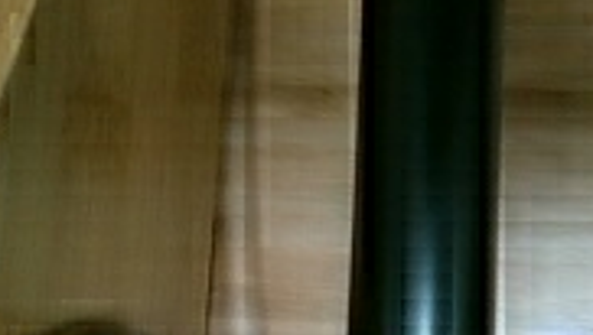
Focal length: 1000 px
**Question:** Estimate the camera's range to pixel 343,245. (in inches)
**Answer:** 8.6 in.

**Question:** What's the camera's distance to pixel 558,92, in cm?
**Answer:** 21.7 cm.

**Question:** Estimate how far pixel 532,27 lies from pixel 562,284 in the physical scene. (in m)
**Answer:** 0.057 m.

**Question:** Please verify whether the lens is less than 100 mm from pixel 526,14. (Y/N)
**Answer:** N.

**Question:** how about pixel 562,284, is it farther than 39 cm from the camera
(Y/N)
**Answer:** N.

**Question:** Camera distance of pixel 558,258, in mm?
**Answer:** 214 mm.

